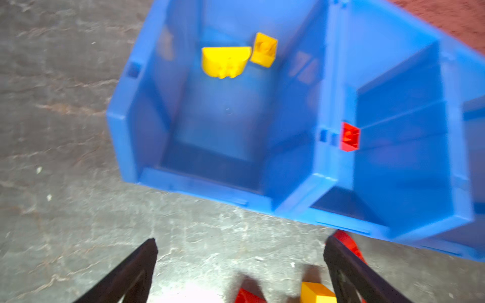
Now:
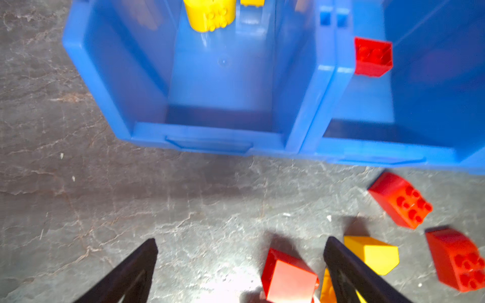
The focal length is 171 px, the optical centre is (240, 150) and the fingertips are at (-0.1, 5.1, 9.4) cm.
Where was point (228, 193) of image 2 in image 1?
[211, 233]
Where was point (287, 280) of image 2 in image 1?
out of view
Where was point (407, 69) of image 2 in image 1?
[369, 152]
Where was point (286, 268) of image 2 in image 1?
out of view
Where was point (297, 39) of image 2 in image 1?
[297, 127]
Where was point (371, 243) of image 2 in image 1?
[321, 293]
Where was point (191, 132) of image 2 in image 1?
[194, 185]
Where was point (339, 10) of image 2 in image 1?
[333, 132]
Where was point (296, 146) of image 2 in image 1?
[282, 213]
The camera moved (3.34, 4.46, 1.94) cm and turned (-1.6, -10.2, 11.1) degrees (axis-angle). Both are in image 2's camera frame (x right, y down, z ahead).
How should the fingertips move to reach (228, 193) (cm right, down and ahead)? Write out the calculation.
In image 1: (211, 233)
Lens distortion: small, but non-square pixels can throw off triangulation
Estimated depth ≈ 19.1 cm
Right of the camera ≈ -1.3 cm
Down from the camera ≈ 4.5 cm
From the fingertips = (right, down, depth) - fingertips = (-1.3, 4.5, 19.1) - (-0.1, 5.1, 9.4) = (-1.2, -0.6, 9.7) cm
Is that point where the fingertips would close? no
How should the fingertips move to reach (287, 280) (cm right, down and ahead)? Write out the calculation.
In image 1: out of view, so can't triangulate
Estimated depth ≈ 15.0 cm
Right of the camera ≈ 4.2 cm
Down from the camera ≈ 10.7 cm
From the fingertips = (right, down, depth) - fingertips = (4.2, 10.7, 15.0) - (-0.1, 5.1, 9.4) = (4.3, 5.6, 5.6) cm
Is that point where the fingertips would close? no
